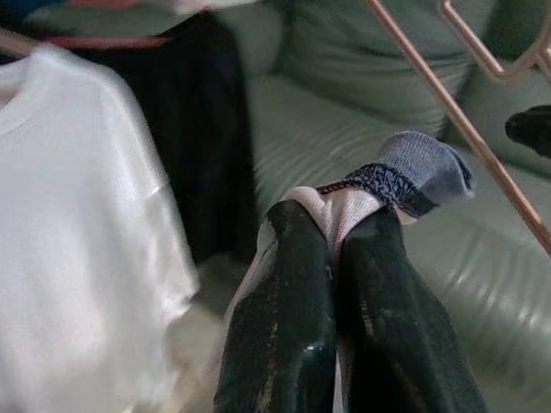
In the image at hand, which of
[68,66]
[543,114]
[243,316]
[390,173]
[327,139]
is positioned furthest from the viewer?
[327,139]

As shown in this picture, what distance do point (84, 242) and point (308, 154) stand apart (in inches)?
17.35

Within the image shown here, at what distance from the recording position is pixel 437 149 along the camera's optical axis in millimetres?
95

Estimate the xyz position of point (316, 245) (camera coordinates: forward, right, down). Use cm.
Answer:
(7.3, 0.7, 0.7)

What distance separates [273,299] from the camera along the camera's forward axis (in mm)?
62

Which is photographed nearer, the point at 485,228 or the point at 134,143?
the point at 134,143

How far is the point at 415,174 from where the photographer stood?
3.50 inches

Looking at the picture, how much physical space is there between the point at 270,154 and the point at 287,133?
97mm

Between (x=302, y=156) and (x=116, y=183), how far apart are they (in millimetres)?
392

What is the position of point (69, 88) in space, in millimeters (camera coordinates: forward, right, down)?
(445, -220, -126)

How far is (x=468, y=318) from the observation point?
2.000 feet

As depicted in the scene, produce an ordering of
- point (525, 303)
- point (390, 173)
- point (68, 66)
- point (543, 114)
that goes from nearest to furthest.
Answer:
1. point (390, 173)
2. point (543, 114)
3. point (68, 66)
4. point (525, 303)

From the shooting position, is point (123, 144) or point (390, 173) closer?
point (390, 173)

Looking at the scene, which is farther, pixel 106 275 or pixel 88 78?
pixel 106 275

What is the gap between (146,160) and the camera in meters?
0.52

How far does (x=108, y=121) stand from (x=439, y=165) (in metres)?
0.46

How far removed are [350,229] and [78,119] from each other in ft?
1.52

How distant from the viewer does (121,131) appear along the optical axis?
487 millimetres

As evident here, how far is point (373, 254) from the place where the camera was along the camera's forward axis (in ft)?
0.23

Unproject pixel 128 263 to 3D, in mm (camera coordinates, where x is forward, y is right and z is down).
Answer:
(601, -212, 82)

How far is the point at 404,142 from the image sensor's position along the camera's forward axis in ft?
0.32

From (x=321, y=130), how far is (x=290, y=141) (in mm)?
87

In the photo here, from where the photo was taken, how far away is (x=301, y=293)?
2.45 inches
